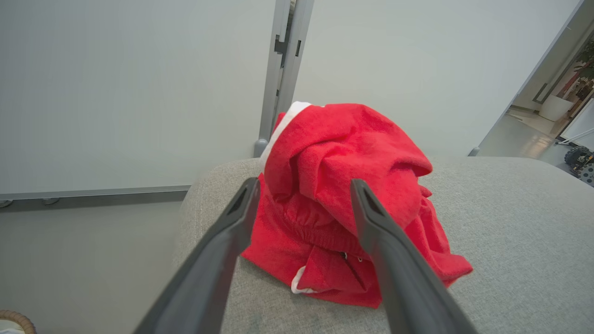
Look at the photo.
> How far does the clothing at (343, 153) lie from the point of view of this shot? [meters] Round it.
Estimated at 0.17 meters.
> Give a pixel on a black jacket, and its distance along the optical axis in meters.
I'd need a view that shows the black jacket, and this one doesn't.
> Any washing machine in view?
No
